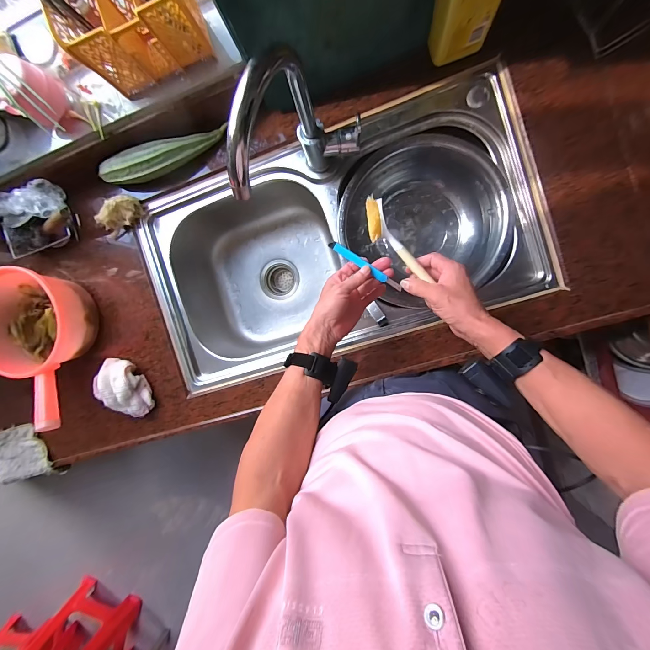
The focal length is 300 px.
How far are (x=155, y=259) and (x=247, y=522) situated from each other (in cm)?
58.1

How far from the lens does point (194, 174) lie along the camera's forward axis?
2.099ft

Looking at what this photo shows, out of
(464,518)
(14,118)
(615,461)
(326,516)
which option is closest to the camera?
(464,518)

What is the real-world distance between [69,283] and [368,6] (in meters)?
0.74

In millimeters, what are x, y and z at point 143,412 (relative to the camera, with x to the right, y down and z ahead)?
(-393, 190, 656)

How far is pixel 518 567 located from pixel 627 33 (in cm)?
78.1

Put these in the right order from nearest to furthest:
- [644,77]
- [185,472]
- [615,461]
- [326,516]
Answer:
1. [326,516]
2. [615,461]
3. [644,77]
4. [185,472]

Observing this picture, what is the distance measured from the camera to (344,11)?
1.493ft

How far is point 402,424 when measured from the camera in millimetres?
333

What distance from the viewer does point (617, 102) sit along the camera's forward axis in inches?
19.38

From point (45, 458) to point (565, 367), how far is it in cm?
106.9

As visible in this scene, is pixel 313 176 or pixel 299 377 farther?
pixel 313 176

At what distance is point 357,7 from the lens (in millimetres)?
455

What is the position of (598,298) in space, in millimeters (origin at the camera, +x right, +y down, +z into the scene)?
(478, -47, 529)

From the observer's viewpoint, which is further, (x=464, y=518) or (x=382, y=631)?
(x=464, y=518)

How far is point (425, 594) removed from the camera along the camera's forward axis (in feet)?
0.61

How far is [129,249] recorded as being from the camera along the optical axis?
2.244ft

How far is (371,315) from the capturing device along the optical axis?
60.1 cm

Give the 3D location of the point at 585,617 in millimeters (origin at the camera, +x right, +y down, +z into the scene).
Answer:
(147, 166, 171)

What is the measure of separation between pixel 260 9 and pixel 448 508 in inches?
24.52

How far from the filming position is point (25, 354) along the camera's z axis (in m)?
0.66

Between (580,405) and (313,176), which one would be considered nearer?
(580,405)

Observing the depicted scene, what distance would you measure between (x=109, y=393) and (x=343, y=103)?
0.74 meters
